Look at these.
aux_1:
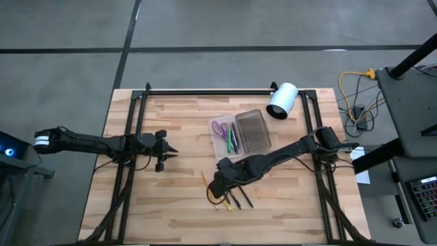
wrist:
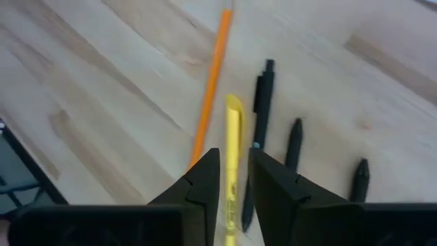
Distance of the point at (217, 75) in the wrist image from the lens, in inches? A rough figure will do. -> 8
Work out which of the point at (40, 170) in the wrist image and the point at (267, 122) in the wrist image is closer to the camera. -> point at (267, 122) in the wrist image
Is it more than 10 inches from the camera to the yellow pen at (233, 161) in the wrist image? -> no
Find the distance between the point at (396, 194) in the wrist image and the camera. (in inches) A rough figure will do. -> 6
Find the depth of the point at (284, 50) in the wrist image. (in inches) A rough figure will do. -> 7
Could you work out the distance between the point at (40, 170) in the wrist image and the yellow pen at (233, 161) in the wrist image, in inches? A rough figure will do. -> 11
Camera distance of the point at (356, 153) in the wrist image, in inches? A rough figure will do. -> 6
